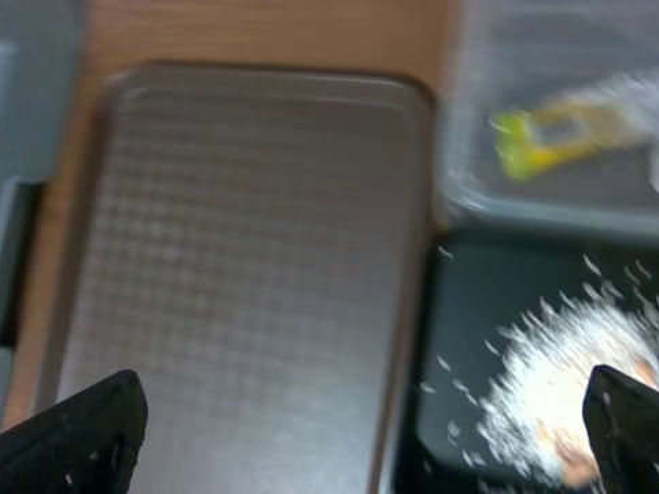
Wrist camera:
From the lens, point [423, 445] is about 12.0 inches away.
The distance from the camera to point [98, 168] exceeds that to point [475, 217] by 3.9 inches.
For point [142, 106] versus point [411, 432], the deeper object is point [142, 106].
